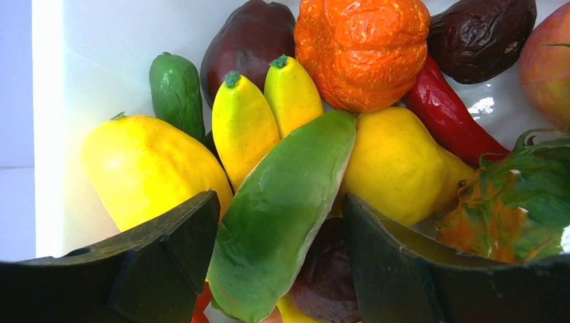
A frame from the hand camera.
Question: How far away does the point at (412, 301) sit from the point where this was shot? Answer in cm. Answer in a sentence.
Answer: The depth of the point at (412, 301) is 6.3cm.

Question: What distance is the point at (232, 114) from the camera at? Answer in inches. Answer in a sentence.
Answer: Looking through the camera, the point at (232, 114) is about 5.3in away.

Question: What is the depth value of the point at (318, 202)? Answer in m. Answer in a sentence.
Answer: The point at (318, 202) has a depth from the camera of 0.127m.

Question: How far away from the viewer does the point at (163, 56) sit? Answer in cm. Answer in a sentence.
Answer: The point at (163, 56) has a depth from the camera of 17.8cm.

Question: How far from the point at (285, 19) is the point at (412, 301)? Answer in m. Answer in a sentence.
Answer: The point at (412, 301) and the point at (285, 19) sit about 0.177m from each other.

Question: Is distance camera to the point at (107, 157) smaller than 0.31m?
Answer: yes

